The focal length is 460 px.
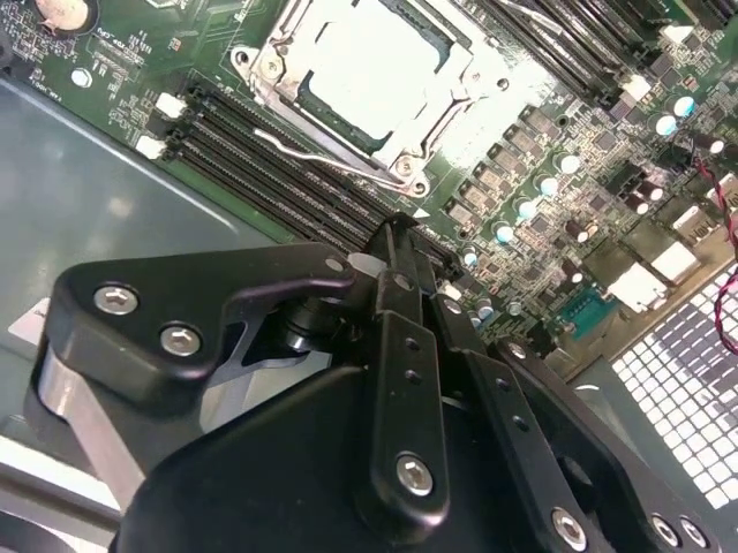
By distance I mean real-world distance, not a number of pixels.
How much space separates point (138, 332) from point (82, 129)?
17.4cm

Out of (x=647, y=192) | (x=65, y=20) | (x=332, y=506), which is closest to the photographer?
(x=332, y=506)

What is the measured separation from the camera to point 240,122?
202 millimetres

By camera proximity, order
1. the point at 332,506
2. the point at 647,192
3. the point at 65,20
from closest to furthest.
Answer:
the point at 332,506, the point at 65,20, the point at 647,192

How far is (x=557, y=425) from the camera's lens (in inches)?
4.02

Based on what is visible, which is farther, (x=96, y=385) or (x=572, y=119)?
(x=572, y=119)

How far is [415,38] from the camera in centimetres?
18.1

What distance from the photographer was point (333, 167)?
0.21 meters

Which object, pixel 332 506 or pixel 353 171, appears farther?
pixel 353 171

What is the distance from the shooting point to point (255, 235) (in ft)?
0.73

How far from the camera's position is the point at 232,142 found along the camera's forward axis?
8.08 inches

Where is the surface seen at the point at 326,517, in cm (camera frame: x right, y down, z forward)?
(-0.5, 3.3, 6.0)

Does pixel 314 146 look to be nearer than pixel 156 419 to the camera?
No

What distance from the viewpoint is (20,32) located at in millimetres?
188

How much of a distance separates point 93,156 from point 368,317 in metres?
0.16

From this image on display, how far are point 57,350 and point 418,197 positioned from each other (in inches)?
6.74

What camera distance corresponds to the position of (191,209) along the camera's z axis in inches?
8.34

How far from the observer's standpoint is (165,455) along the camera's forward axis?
2.57 inches

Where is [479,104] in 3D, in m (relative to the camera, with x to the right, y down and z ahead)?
(0.049, -0.074, 0.198)

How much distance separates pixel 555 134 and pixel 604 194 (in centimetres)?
4.0

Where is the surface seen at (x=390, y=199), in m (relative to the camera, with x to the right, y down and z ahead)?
(0.011, -0.035, 0.220)

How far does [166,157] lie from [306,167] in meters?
0.06

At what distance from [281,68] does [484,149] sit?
95 millimetres
